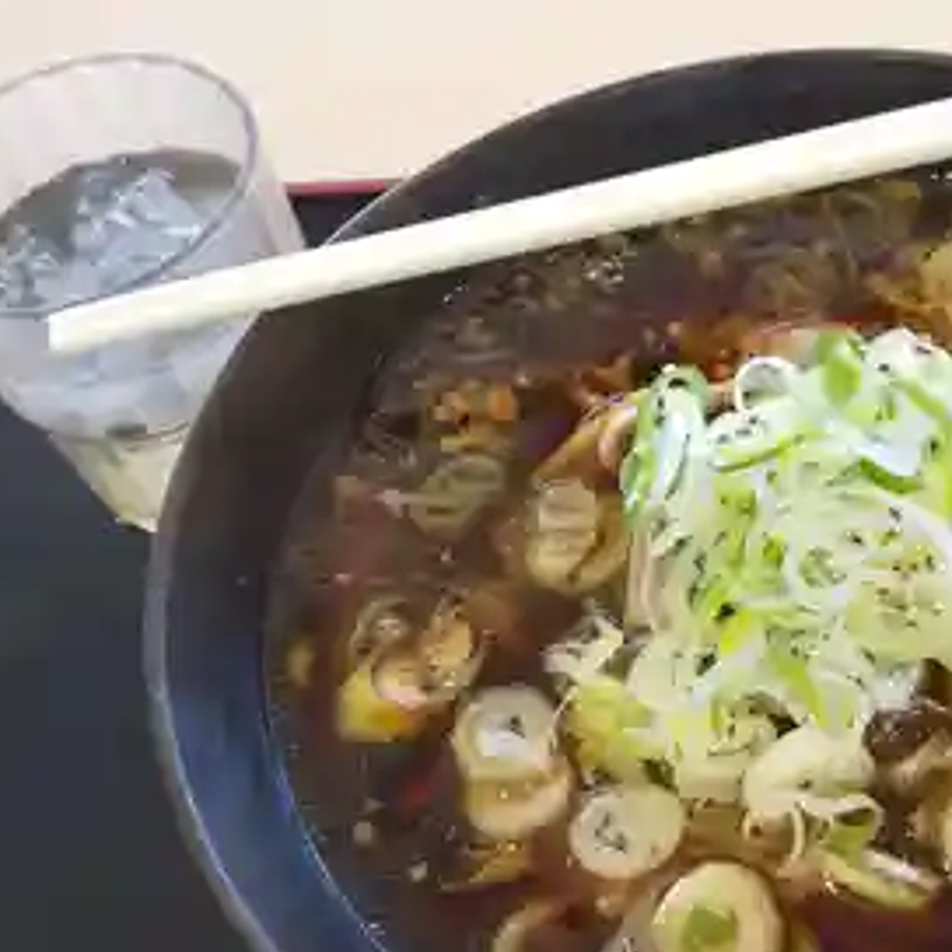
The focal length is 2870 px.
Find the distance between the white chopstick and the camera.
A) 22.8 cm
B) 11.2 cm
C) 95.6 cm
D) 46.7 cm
D) 46.7 cm

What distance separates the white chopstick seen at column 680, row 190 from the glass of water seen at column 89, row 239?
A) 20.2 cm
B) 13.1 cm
B) 13.1 cm

